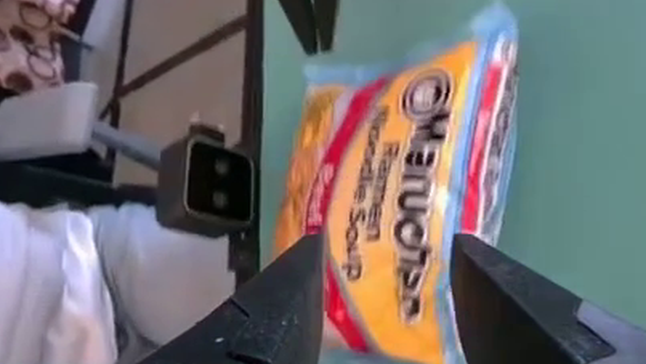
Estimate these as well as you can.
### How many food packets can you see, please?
Just one

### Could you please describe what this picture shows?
A packet of Maruchan ramen noodle soup lies on a green surface between two dark gripper fingers, with a dark boxy device and some white fabric off to the left.

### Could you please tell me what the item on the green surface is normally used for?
It is normally cooked in hot water to make a quick noodle soup.

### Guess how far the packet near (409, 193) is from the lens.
18.1 cm

